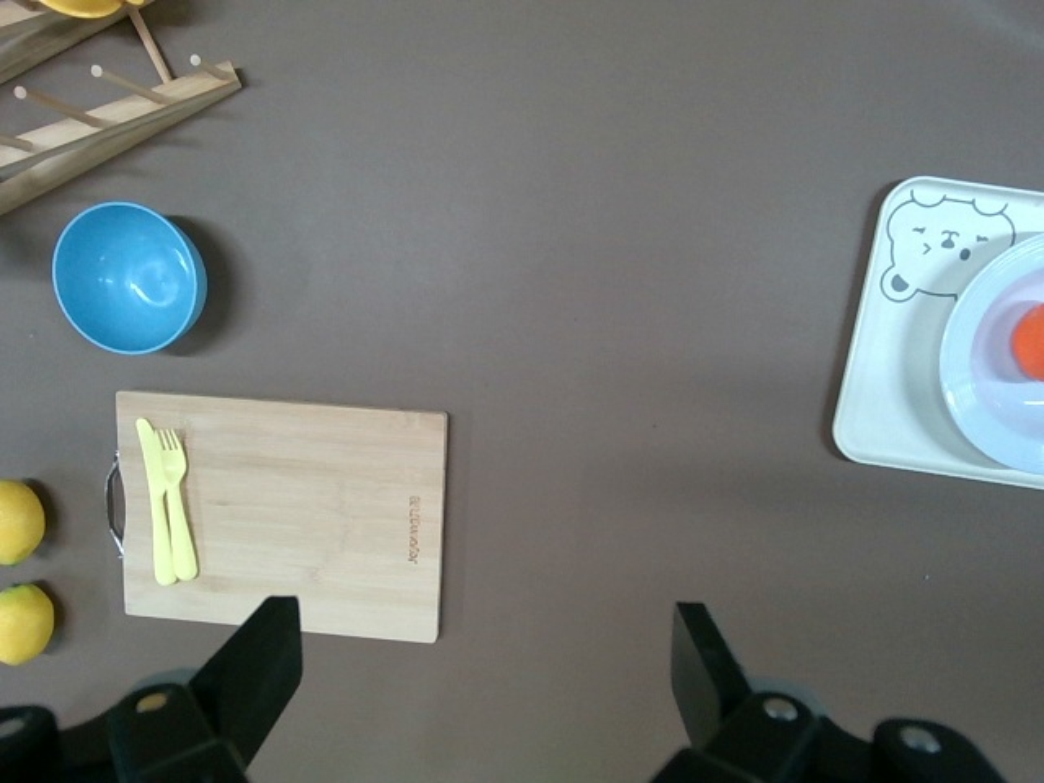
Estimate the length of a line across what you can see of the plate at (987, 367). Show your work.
Physical span ≈ 18.3 cm
Opposite edges: (991, 261), (991, 457)
Span in pixels = 457 − 261 = 196 px
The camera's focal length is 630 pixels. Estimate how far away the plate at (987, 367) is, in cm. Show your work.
Depth = focal length × physical span / span in pixels = 630 × 18.3 / 196 = 58.8 cm
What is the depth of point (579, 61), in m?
0.566
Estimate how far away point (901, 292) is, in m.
0.581
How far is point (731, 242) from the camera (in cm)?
58.5
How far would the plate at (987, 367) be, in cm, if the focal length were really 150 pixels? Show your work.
Depth = focal length × physical span / span in pixels = 150 × 18.3 / 196 = 14.0 cm
